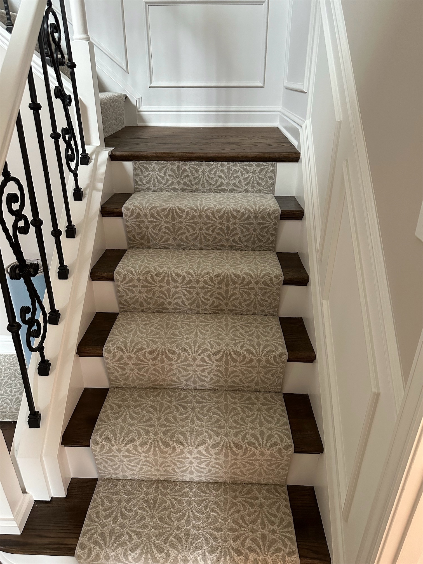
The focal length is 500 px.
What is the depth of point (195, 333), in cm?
194.9
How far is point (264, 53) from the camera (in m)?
2.966
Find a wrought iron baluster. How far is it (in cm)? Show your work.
Pixel: (37, 221)
Opposite edges: (18, 113), (55, 323)
Size in pixels = sqrt((55 - 18)**2 + (323 - 113)**2) = 213 px
Physical size ~ 72.7 cm
Distance = focal length * physical size / size in pixels = 500 * 72.7 / 213 = 170.7 cm
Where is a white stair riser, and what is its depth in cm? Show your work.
Pixel: (89, 469)
Opposite edges: (69, 460), (315, 469)
Size in pixels = sqrt((315 - 69)**2 + (469 - 460)**2) = 246 px
Physical size ~ 88.3 cm
Distance = focal length * physical size / size in pixels = 500 * 88.3 / 246 = 179.5 cm
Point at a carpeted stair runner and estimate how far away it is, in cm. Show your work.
Pixel: (196, 351)
Opposite edges: (103, 351), (286, 353)
Size in pixels = sqrt((286 - 103)**2 + (353 - 351)**2) = 183 px
Physical size ~ 70.1 cm
Distance = focal length * physical size / size in pixels = 500 * 70.1 / 183 = 191.5 cm
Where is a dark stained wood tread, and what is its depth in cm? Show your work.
Pixel: (115, 257)
Opposite edges: (93, 265), (305, 269)
Size in pixels = sqrt((305 - 93)**2 + (269 - 265)**2) = 212 px
Physical size ~ 87.8 cm
Distance = focal length * physical size / size in pixels = 500 * 87.8 / 212 = 207.1 cm
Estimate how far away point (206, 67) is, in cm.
302.3
